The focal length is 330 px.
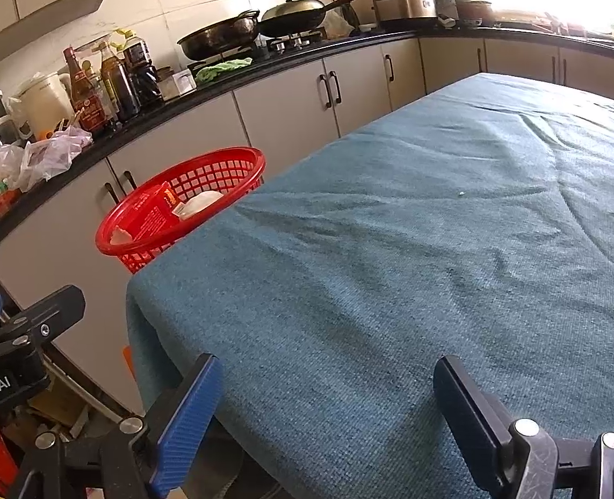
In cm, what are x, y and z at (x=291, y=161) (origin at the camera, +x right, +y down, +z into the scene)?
(-5.3, -29.8, 108.4)

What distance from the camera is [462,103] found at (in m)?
0.375

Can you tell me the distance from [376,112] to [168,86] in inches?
35.25

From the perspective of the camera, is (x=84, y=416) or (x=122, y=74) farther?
(x=84, y=416)

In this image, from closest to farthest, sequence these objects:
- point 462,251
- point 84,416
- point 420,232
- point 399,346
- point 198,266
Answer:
point 399,346 < point 462,251 < point 420,232 < point 198,266 < point 84,416

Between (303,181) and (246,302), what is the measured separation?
0.133 meters

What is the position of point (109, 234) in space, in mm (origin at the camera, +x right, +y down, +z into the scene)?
(-228, -20, 332)

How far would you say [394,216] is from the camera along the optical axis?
0.205 m

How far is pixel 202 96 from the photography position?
0.778 meters

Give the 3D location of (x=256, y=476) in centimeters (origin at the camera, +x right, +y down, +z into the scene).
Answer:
(-6.3, 26.2, 31.5)

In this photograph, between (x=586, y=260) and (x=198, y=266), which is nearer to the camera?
(x=586, y=260)

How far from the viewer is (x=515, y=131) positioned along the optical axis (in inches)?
11.03

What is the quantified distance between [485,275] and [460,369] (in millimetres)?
73

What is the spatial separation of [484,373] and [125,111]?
930 mm

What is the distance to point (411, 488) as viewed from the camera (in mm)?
83

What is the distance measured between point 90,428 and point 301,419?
3.930 feet

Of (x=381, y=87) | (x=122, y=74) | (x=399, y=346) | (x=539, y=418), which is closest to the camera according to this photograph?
(x=539, y=418)

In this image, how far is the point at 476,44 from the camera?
3.962ft

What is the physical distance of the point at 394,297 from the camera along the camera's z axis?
153mm

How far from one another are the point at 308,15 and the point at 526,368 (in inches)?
56.98

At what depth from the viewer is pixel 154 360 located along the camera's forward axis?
245 millimetres

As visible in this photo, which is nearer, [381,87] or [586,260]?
[586,260]

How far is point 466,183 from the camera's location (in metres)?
0.218
